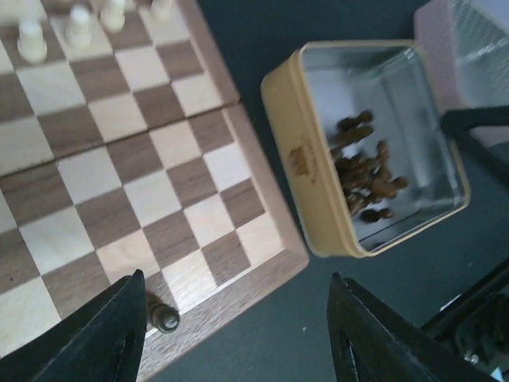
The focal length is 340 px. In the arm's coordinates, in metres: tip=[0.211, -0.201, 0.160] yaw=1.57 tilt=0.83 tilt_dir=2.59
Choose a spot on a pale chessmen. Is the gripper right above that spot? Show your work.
Pale chessmen: at (31, 44)
Where the gripper would land: (134, 274)
Gap right in the image ~ -0.073 m
Gap up in the image ~ 0.130 m
Image right, in the arm's axes = (cos(yaw), sin(yaw)) = (cos(1.57), sin(1.57)) = (0.001, 1.000)
Image up, in the arm's axes = (-sin(yaw), cos(yaw)) = (-1.000, 0.001)
Move = gap right * image right + gap up * image up = -0.073 * (0.001, 1.000) + 0.130 * (-1.000, 0.001) = (-0.130, -0.073) m
New position = tip + move = (0.211, -0.201) + (-0.130, -0.073) = (0.081, -0.274) m
Distance to move = sqrt((-0.130)**2 + (-0.073)**2) = 0.149 m
Lined up (within 0.02 m)? 0.149 >= 0.02, so no
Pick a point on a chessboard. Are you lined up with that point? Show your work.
Chessboard: at (114, 161)
Where the gripper would land: (134, 274)
Gap right in the image ~ -0.019 m
Gap up in the image ~ 0.070 m
Image right, in the arm's axes = (cos(yaw), sin(yaw)) = (cos(1.57), sin(1.57)) = (0.001, 1.000)
Image up, in the arm's axes = (-sin(yaw), cos(yaw)) = (-1.000, 0.001)
Move = gap right * image right + gap up * image up = -0.019 * (0.001, 1.000) + 0.070 * (-1.000, 0.001) = (-0.070, -0.019) m
New position = tip + move = (0.211, -0.201) + (-0.070, -0.019) = (0.141, -0.220) m
Distance to move = sqrt((-0.070)**2 + (-0.019)**2) = 0.073 m
Lined up (within 0.02 m)? 0.073 >= 0.02, so no
